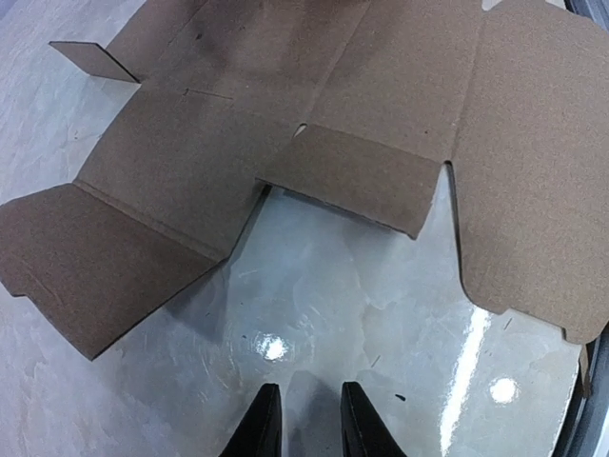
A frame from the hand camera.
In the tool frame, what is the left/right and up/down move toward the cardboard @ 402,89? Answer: 4.1 centimetres right; 8.3 centimetres up
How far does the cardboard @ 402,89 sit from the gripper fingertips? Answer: 12.4 centimetres
